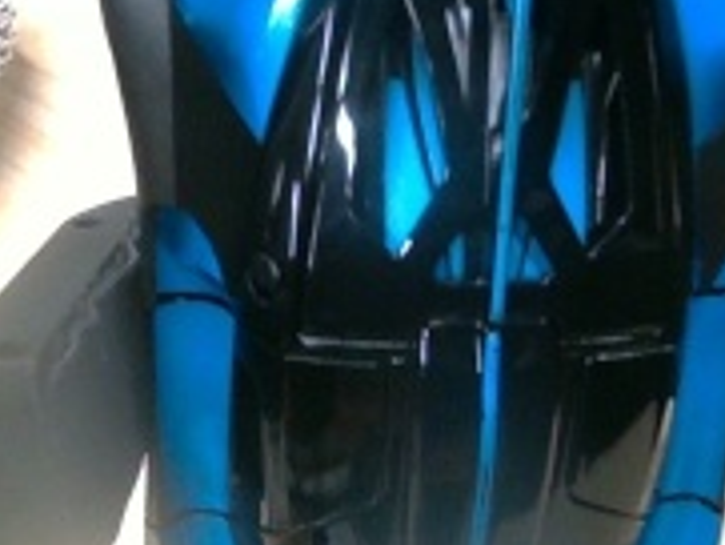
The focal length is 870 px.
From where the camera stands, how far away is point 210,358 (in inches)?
3.19

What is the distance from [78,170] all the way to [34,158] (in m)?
0.013

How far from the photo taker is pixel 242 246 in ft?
0.258

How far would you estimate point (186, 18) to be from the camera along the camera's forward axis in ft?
0.244

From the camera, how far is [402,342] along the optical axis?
0.257ft

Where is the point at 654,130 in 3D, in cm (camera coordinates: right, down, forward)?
(2.6, -1.3, 7.6)

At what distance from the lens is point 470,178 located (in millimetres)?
76

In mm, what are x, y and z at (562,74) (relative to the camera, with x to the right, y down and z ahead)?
(17, -17, 74)

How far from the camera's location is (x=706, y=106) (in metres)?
0.075

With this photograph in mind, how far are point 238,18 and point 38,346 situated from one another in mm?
32

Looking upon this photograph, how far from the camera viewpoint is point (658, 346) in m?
0.079

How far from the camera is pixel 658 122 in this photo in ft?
0.248

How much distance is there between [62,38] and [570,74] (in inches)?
6.85

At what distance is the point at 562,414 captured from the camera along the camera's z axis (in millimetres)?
80

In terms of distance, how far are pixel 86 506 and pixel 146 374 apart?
0.047ft

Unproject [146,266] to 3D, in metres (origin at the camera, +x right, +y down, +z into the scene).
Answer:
(-0.020, -0.001, 0.082)

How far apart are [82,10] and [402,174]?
17.0 cm
